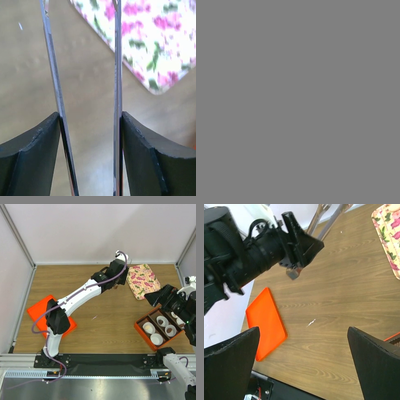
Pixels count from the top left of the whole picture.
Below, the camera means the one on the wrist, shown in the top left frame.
Check: the floral tray at column 160, row 33 lies to the left of the end effector?
[a] No [b] Yes
Answer: [a]
how far in front of the tool tip is the floral tray at column 160, row 33, along the approach
[a] 27 cm [b] 81 cm [c] 47 cm
Answer: [a]
